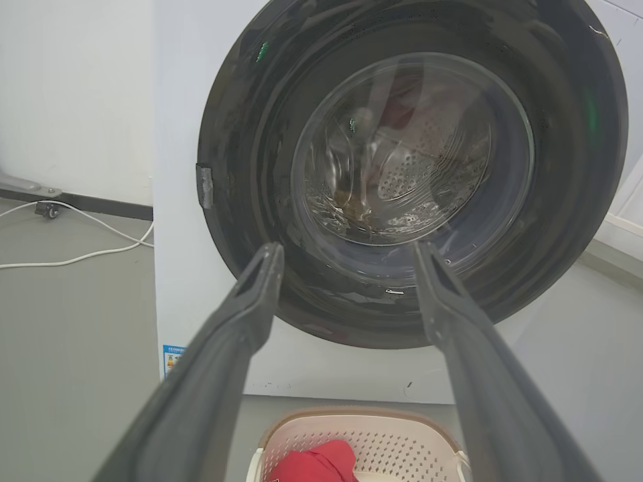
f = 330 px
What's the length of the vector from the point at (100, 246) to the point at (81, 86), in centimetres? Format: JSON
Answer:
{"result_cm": 42.4}
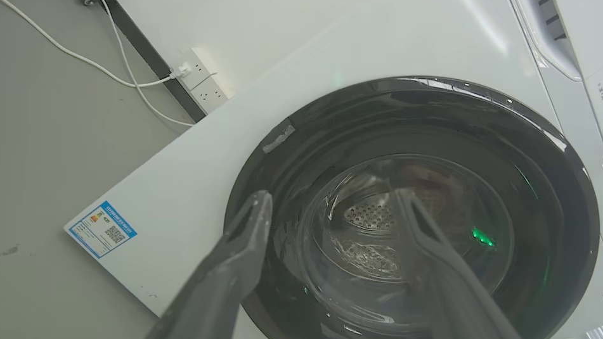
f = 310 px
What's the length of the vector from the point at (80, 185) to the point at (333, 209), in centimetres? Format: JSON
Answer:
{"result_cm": 50.9}
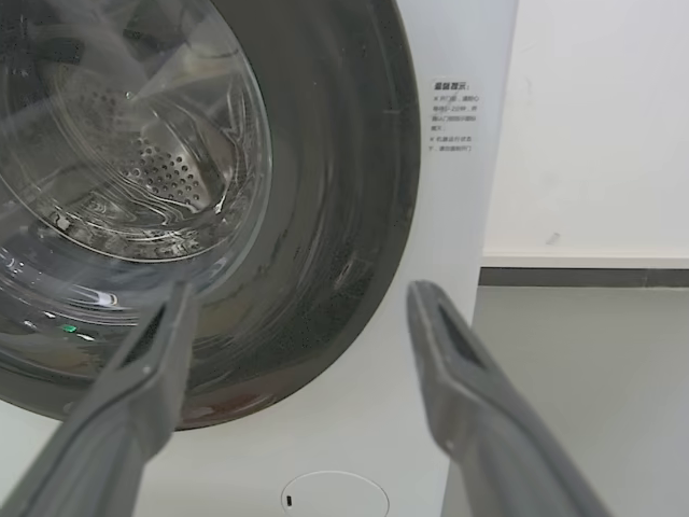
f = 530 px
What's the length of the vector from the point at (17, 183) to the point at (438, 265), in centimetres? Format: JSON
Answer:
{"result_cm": 37.5}
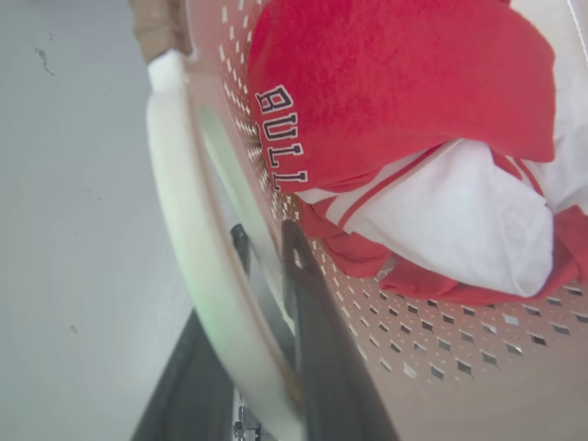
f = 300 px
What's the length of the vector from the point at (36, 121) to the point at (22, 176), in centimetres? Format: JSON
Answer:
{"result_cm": 8.5}
